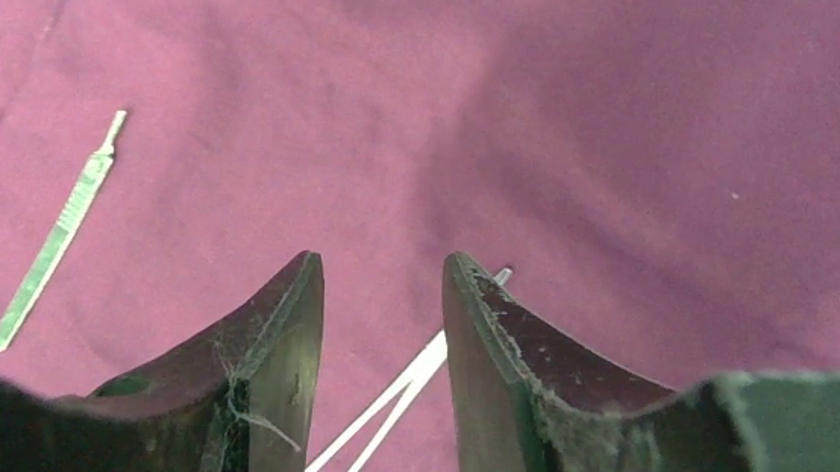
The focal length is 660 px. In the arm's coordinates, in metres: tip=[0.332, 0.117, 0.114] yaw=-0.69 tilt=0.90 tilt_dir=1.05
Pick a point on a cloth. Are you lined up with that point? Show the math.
Cloth: pixel (604, 49)
Spot straight below the gripper: (441, 235)
Offset right in the image: about 0.061 m
Offset up in the image: about 0.068 m
Image right, in the arm's axes = (cos(yaw), sin(yaw)) = (cos(-0.69), sin(-0.69)) = (0.771, -0.637)
Image up, in the arm's axes = (-sin(yaw), cos(yaw)) = (0.637, 0.771)
Move = offset right * image right + offset up * image up = 0.061 * (0.771, -0.637) + 0.068 * (0.637, 0.771) = (0.090, 0.014) m
New position = tip + move = (0.332, 0.117) + (0.090, 0.014) = (0.422, 0.131) m
Distance to move = sqrt(0.090^2 + 0.014^2) = 0.091 m
Lined up (within 0.02 m)? 0.091 >= 0.02, so no
